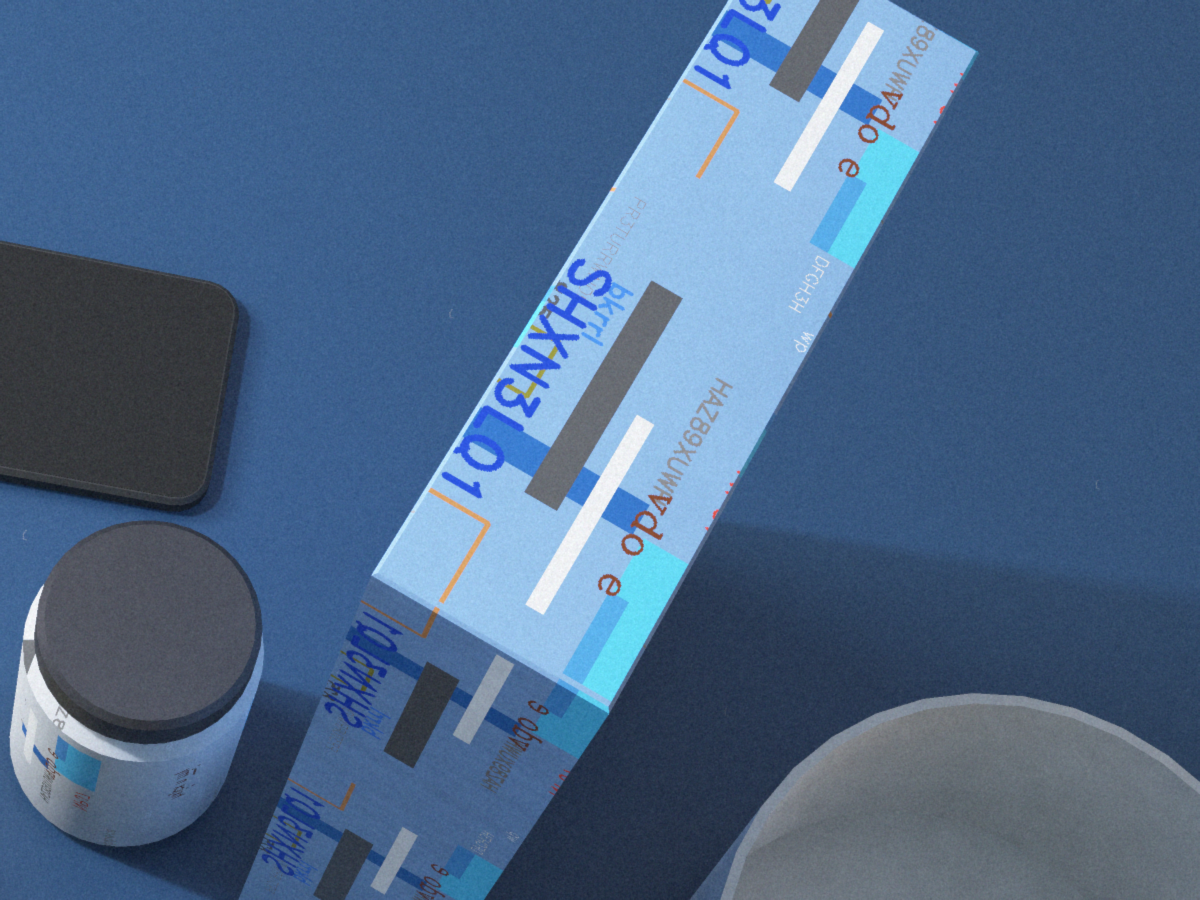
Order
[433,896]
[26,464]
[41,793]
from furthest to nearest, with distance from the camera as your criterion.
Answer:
[26,464], [41,793], [433,896]

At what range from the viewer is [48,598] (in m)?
0.782

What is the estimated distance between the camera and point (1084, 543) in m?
0.974

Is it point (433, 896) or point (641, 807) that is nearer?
point (433, 896)

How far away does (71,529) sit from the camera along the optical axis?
900mm

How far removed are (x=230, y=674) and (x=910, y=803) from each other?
0.763 feet

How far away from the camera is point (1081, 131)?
1040 millimetres

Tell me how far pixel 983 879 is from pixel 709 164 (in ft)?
1.149

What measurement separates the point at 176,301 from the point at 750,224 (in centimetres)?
33.9

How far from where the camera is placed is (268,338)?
940mm

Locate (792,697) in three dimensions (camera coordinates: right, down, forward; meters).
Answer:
(0.059, 0.076, 0.929)

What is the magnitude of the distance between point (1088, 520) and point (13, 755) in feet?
1.155

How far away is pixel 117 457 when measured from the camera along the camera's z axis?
904 mm

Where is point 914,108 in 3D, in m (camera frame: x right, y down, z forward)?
(0.068, -0.074, 0.652)

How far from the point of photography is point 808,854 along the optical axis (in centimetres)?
90.5

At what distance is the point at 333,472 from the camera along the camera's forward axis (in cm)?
92.6

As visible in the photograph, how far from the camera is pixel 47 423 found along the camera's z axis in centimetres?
90.3

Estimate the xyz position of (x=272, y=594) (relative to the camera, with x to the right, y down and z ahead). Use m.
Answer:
(-0.098, 0.043, 0.906)

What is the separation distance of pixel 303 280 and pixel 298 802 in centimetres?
28.4

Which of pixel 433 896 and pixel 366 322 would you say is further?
pixel 366 322

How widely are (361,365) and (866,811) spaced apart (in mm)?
208

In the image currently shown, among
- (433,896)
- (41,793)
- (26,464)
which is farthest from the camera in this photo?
(26,464)
